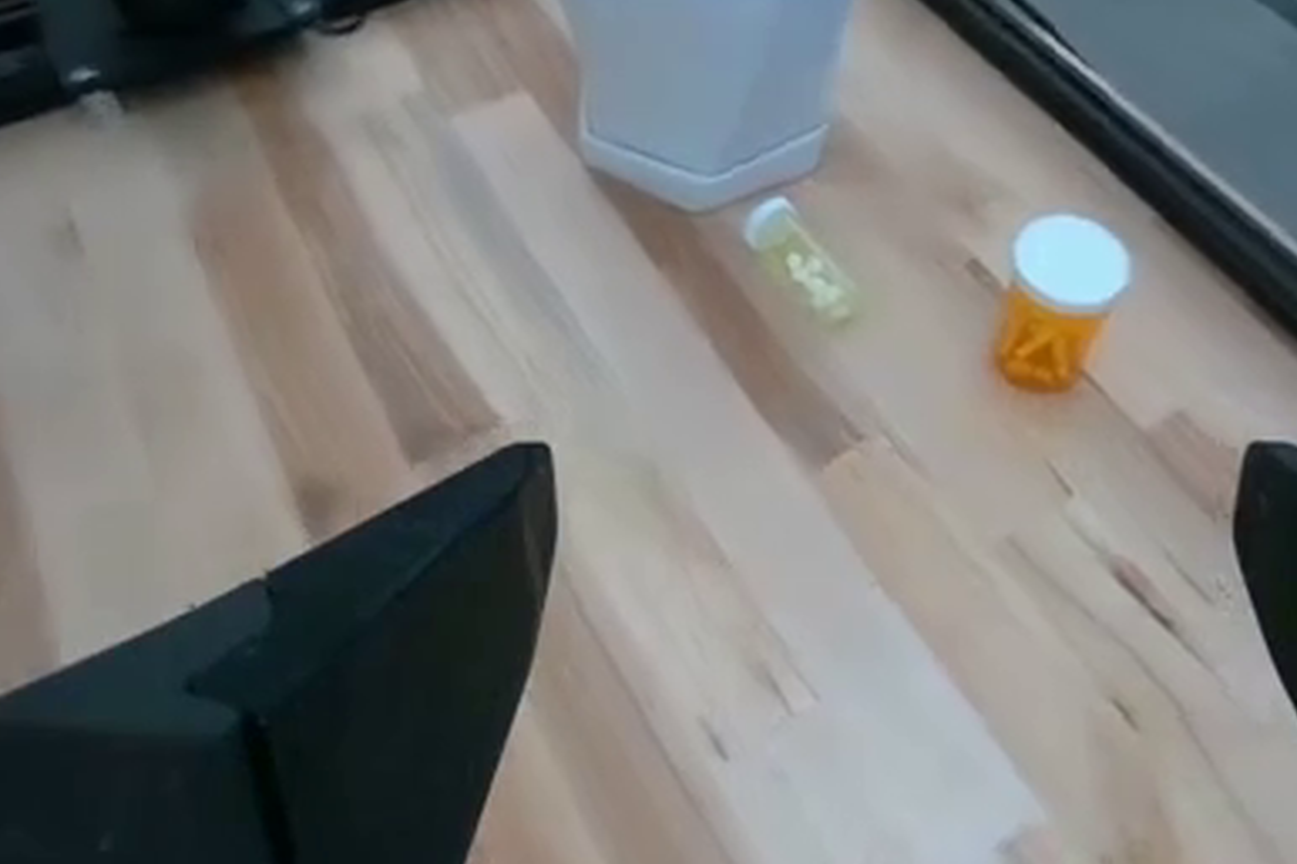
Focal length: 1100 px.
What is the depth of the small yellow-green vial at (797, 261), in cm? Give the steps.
True size ≈ 6.5 cm
Edges: (757, 209), (843, 321)
Size in the image = √((843 − 757)² + (321 − 209)²) = 141 px
Depth = focal length × true size / size in the image = 1100 × 6.5 / 141 = 50.7 cm
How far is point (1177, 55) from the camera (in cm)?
207.5
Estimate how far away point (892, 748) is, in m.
0.37
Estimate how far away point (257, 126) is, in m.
0.55
